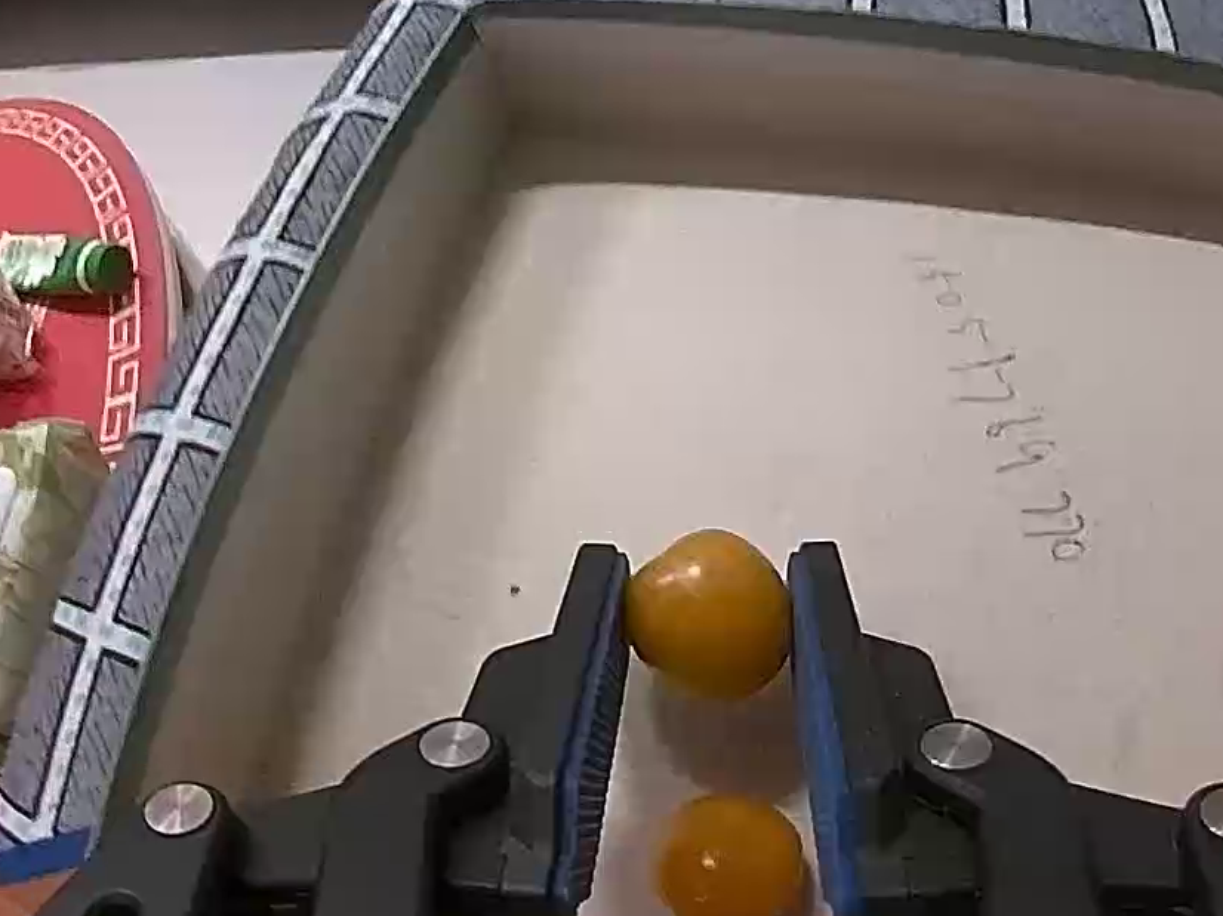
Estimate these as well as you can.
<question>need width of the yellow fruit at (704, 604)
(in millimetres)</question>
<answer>I'd estimate 22 mm.</answer>
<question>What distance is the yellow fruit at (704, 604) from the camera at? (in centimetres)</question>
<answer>The camera is 11 cm from the yellow fruit at (704, 604).</answer>
